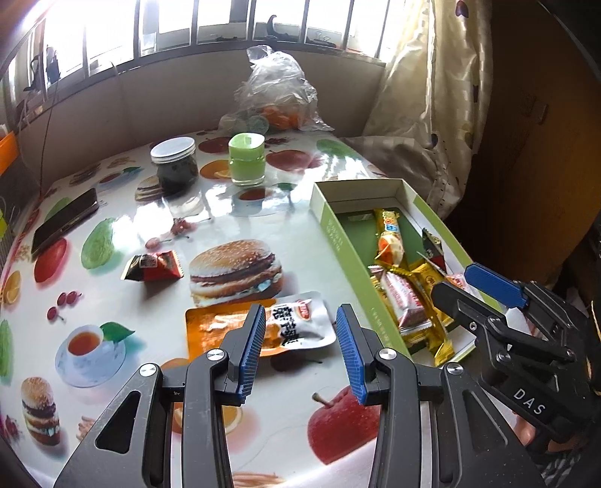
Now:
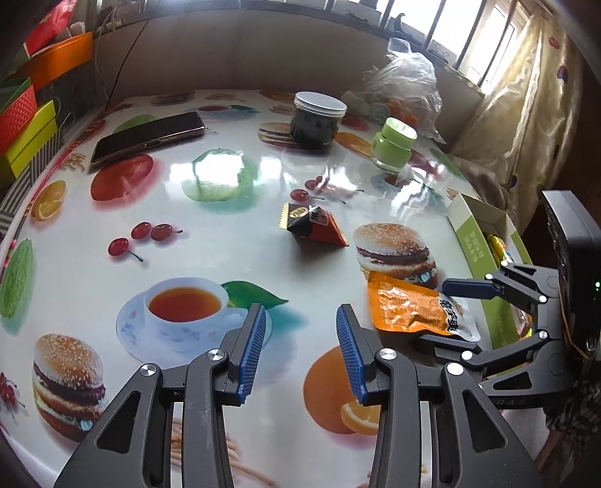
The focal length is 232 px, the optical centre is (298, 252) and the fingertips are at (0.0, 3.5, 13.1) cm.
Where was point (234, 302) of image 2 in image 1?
[106, 337]
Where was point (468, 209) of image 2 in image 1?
[322, 196]
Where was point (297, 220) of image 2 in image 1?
[131, 269]
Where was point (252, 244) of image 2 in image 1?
[117, 294]
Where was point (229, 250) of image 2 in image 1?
[105, 301]
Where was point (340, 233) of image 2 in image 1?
[175, 268]
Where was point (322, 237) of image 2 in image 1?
[156, 276]
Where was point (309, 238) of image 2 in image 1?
[146, 280]
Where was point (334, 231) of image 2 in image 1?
[165, 268]
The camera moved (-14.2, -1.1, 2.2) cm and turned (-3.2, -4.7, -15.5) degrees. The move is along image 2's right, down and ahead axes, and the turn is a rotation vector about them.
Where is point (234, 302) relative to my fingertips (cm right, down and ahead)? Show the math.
Same point in image 1: (106, 337)
Lens distortion: too large to triangulate
Depth by eye: about 14.9 cm
Right of the camera: about -4.3 cm
Down from the camera: about 3.4 cm
From the fingertips = (right, down, depth) - fingertips = (-4.3, 3.4, 14.9) - (0.0, 3.5, 13.1) = (-4.3, -0.1, 1.8) cm
If I closed now, would that point be between the fingertips? no
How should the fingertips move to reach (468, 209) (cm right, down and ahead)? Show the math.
Same point in image 1: (322, 196)
Lens distortion: too large to triangulate
Depth by eye: about 22.3 cm
Right of the camera: about 20.6 cm
Down from the camera: about -5.2 cm
From the fingertips = (right, down, depth) - fingertips = (20.6, -5.2, 22.3) - (0.0, 3.5, 13.1) = (20.6, -8.7, 9.2) cm
If I closed now, would that point be between the fingertips? no
